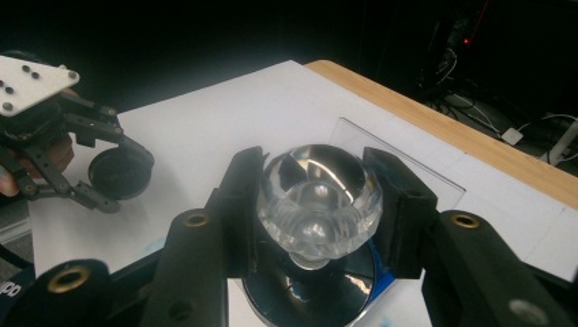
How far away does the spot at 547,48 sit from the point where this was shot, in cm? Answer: It's 139.7 centimeters away.
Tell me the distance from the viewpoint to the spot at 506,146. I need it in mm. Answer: Approximately 453 millimeters.
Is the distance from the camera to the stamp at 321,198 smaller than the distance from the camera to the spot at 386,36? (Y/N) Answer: Y.
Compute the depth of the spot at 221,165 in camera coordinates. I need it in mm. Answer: It's roughly 390 millimeters from the lens.
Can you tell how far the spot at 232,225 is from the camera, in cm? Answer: It's about 7.6 centimeters away.
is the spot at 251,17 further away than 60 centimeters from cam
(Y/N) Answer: Y.
